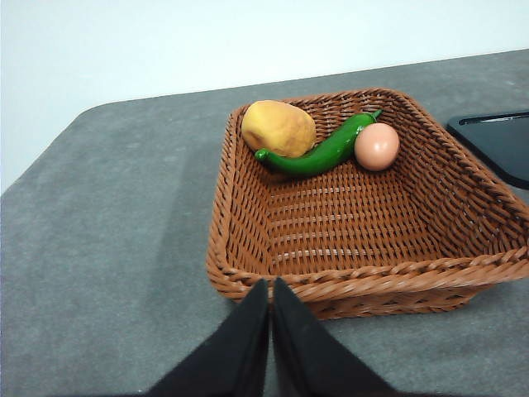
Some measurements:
Between the wicker basket and the egg, the greater distance from the camera belongs to the egg.
The segment joining the egg at (377, 144) and the wicker basket at (412, 237) has a length of 4 inches.
